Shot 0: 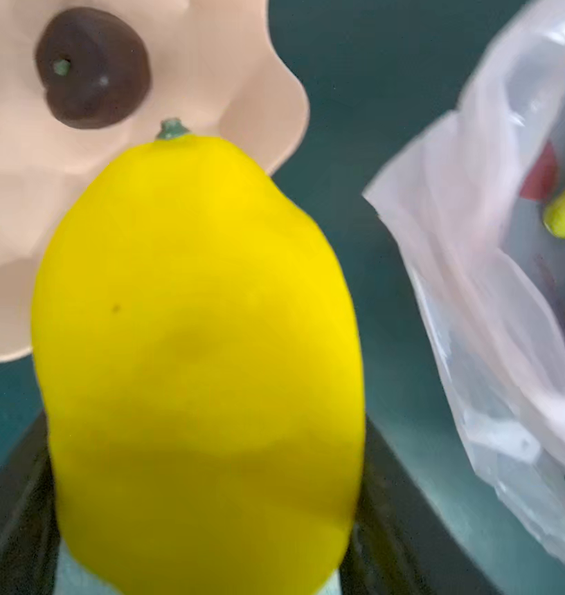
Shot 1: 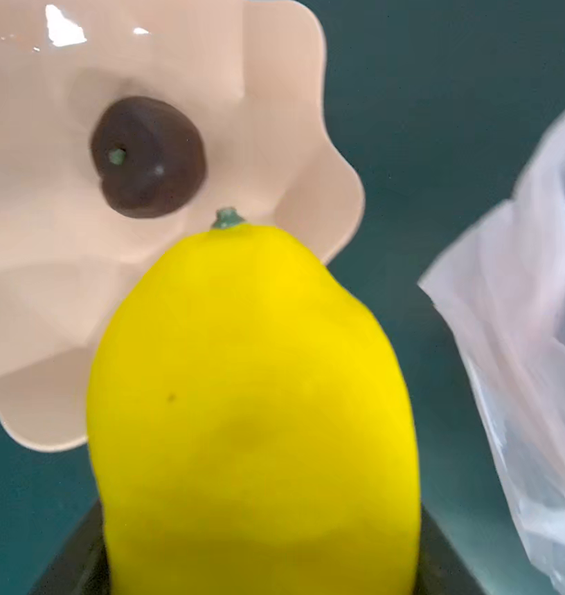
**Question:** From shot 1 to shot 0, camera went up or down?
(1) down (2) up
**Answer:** 1

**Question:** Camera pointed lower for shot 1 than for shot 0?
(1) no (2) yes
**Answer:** 1

